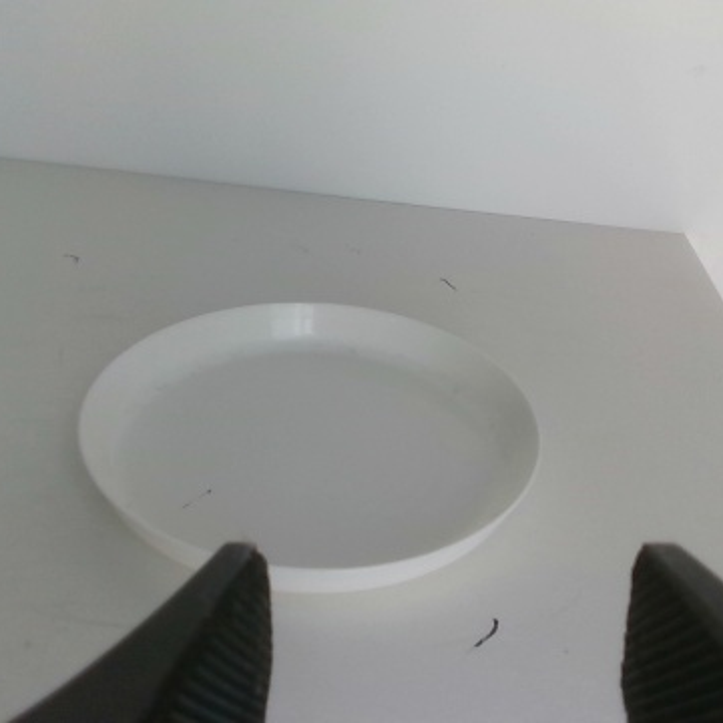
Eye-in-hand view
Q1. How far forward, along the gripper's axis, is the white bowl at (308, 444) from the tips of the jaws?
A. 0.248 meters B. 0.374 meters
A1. A

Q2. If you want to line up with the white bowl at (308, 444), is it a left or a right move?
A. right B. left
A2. B

